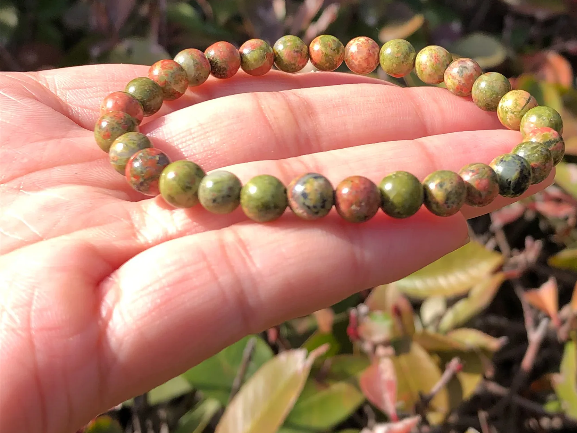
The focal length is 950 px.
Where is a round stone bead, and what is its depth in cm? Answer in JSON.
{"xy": [145, 170], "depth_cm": 12.7}
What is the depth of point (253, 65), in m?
0.15
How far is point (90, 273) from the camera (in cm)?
11.0
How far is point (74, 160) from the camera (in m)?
0.13
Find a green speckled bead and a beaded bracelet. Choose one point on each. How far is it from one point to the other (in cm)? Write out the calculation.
Green speckled bead: at (310, 196), depth ~ 12.1 cm
Beaded bracelet: at (316, 187), depth ~ 12.1 cm
Gap in the image plane ~ 0.1 cm
Depth gap = 12.1 - 12.1 = 0.0 cm
Straight-line distance = sqrt(gap in the image plane**2 + depth gap**2) = sqrt(0.1**2 + 0.0**2) = 0.1 cm
